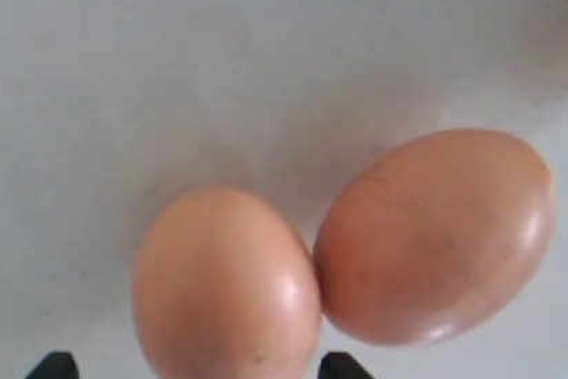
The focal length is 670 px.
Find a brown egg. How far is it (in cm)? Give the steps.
Location: (436, 235)
Edge pixels: (418, 139), (456, 334)
Apparent size = sqrt((456 - 418)^2 + (334 - 139)^2) = 199 px
Real size ≈ 4.4 cm
Distance = focal length * real size / apparent size = 670 * 4.4 / 199 = 14.8 cm
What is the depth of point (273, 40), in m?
0.158
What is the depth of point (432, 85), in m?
0.172
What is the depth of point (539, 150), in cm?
18.8
